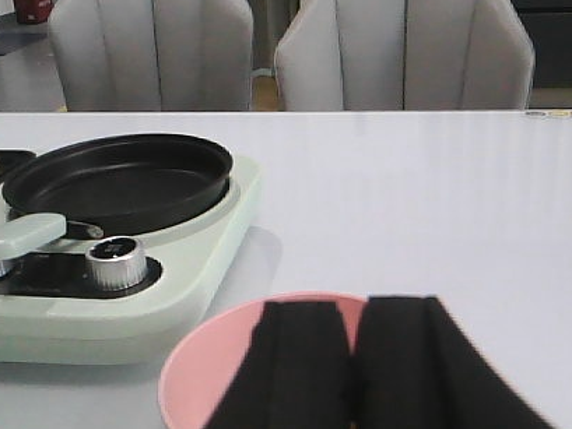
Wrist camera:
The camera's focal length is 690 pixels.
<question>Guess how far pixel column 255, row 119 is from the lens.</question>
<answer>89.2 cm</answer>
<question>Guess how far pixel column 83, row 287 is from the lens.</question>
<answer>41.3 cm</answer>
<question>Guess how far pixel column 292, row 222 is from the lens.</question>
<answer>61.1 cm</answer>
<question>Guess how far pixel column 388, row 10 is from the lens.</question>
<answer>131.2 cm</answer>
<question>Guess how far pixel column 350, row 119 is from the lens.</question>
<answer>87.4 cm</answer>
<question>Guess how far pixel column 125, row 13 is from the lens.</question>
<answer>175.5 cm</answer>
